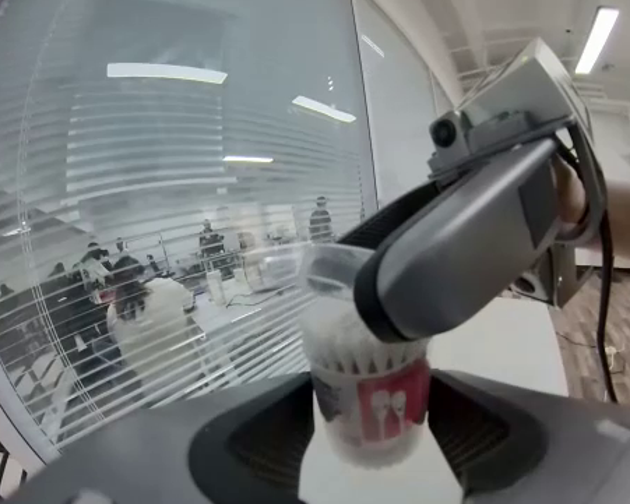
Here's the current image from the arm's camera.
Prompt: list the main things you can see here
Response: there's a clear tub of cotton swabs, grey gripper parts, a device with a small camera and a cable, a glass wall with blinds, people, tables and ceiling lights.

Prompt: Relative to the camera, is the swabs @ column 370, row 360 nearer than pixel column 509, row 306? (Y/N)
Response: Y

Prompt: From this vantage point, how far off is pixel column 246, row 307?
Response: about 0.444 m

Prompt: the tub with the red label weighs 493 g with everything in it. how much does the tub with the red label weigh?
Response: it weighs 493 g with everything in it.

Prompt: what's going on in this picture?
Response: a grey gripper is at a clear plastic tub of cotton swabs in a bright office-like room, with people visible past a glass wall with blinds.

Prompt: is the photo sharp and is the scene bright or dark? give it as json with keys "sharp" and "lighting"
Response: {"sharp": false, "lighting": "bright"}

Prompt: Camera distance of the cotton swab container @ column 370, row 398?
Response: about 0.059 m

